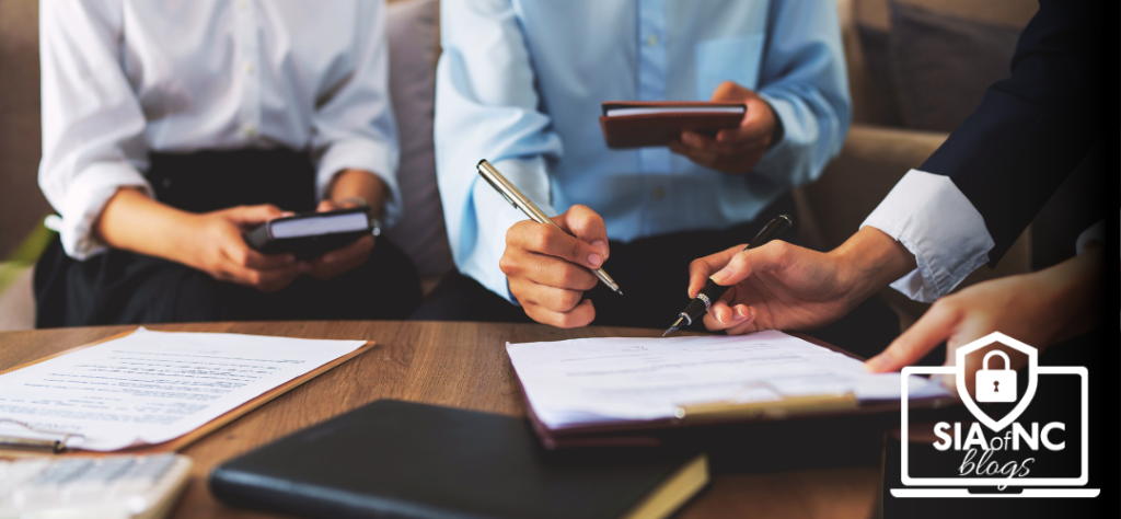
Quick one: depth of the silver pen @ (x=529, y=208)?
[A] 0.570 m [B] 1.118 m
A
The clipboard @ (x=723, y=414) to the silver pen @ (x=529, y=208), how far?
[A] 0.903 m [B] 0.270 m [C] 0.494 m [D] 0.148 m
B
Work out how far the clipboard @ (x=723, y=414) is from the camera's viewpoint.
[A] 0.165 m [B] 0.345 m
B
how wide the silver pen @ (x=529, y=208) is (metres)?
0.011 m.
What is the real-world size of the silver pen @ (x=529, y=208) at its longest?
[A] 0.153 m [B] 0.104 m
A
